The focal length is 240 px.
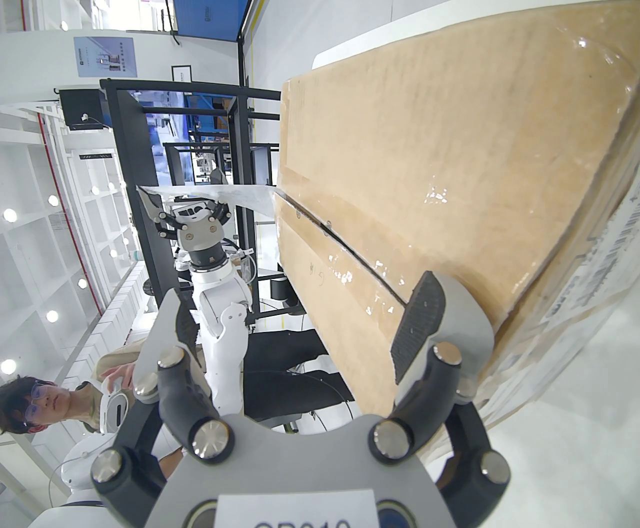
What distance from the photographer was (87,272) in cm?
438.2

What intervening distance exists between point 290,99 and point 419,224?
0.684ft

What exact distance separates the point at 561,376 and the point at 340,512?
0.830 feet

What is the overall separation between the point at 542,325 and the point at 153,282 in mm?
899

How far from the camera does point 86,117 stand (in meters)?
2.839

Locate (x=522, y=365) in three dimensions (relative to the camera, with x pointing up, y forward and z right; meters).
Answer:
(-0.046, 0.104, 0.098)

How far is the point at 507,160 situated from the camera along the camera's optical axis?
6.9 cm

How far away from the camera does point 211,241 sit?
400mm

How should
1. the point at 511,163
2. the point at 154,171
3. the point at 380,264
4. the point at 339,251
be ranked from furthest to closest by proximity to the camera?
the point at 154,171
the point at 339,251
the point at 380,264
the point at 511,163

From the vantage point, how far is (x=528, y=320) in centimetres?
7.4

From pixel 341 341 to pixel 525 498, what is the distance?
258mm

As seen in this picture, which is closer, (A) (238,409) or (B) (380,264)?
(B) (380,264)

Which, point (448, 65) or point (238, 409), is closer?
point (448, 65)

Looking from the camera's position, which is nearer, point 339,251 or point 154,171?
point 339,251

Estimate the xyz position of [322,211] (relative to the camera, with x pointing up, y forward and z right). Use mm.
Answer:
(43, 202, 11)

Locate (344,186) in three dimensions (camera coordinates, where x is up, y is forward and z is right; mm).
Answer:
(53, 165, 25)

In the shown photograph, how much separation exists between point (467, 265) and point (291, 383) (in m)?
1.082

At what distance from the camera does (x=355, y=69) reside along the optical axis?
134 millimetres

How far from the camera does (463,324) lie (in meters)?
0.073

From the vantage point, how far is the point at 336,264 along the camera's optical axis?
0.632 feet

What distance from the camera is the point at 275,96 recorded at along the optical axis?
695 millimetres

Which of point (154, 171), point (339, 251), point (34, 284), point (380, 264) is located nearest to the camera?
point (380, 264)

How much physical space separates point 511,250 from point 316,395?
3.676 ft
